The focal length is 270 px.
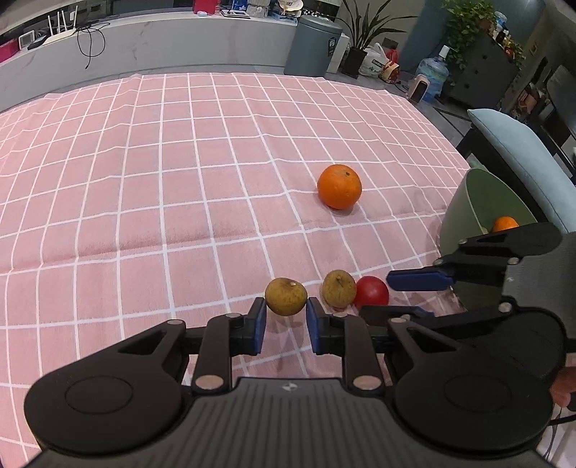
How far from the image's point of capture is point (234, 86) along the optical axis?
364 millimetres

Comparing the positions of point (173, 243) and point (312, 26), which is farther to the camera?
point (312, 26)

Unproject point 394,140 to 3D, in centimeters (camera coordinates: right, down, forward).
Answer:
(16.9, -15.9, 39.1)

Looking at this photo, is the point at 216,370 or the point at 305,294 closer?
the point at 216,370

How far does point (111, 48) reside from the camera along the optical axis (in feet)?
2.966

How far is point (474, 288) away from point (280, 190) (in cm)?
21.0

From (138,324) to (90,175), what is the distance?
0.165 metres

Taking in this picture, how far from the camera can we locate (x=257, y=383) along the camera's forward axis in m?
0.059

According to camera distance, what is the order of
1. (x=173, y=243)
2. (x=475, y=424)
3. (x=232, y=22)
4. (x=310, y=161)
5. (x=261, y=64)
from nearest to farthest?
(x=475, y=424) < (x=173, y=243) < (x=310, y=161) < (x=232, y=22) < (x=261, y=64)

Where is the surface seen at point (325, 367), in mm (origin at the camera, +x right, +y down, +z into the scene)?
(26, 92, 176)

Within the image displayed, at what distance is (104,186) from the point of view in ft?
0.684

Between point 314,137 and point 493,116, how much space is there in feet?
1.896

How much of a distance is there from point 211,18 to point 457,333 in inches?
63.53

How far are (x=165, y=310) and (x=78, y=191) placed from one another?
155 mm

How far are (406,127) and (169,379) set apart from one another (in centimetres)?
52.4

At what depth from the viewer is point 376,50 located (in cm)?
170.0

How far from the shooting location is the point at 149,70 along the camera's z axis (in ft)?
3.702

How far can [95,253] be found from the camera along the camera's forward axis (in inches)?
6.82

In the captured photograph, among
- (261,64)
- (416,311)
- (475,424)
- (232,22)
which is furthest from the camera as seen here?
(261,64)

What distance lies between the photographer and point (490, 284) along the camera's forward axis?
0.142 metres

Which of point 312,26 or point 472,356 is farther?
point 312,26

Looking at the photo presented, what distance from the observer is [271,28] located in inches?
47.10

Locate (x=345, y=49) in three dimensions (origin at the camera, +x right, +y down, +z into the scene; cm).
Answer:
(39.7, -133.9, 152.4)
